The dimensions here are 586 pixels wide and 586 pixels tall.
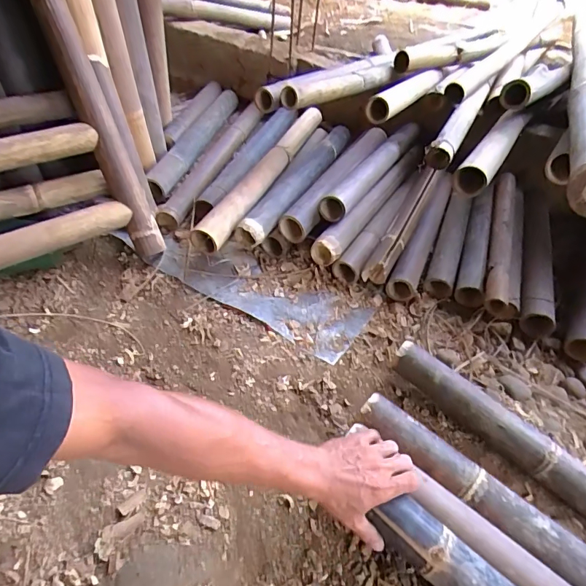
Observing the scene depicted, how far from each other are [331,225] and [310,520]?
550 mm

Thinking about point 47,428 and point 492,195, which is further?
point 492,195

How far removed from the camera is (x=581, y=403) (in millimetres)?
730

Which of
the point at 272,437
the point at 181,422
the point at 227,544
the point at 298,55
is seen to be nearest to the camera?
the point at 181,422

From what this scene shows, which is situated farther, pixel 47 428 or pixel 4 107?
pixel 4 107

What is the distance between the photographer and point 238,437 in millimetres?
396

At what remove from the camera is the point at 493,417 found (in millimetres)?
627

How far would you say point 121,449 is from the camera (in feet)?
1.126

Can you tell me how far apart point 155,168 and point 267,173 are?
0.268 m

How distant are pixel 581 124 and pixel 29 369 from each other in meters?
0.834

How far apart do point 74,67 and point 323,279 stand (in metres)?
0.594

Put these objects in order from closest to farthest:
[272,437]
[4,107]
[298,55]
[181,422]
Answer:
[181,422], [272,437], [4,107], [298,55]

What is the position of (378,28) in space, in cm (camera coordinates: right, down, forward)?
(37.5, -115.5, 185.0)

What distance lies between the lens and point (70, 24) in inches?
27.85

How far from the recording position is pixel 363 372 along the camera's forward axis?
0.740 m

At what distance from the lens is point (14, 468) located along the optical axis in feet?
0.843

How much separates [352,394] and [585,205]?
44.2 centimetres

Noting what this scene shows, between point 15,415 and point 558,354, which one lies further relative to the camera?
point 558,354

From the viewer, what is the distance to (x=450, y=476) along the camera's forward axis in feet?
1.870

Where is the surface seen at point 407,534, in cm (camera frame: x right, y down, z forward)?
(13.1, 27.7, 47.9)

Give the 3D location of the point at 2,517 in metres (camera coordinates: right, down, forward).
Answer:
(-0.367, 0.285, 0.526)

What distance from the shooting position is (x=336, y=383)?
71.5 centimetres

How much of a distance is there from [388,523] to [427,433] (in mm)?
160
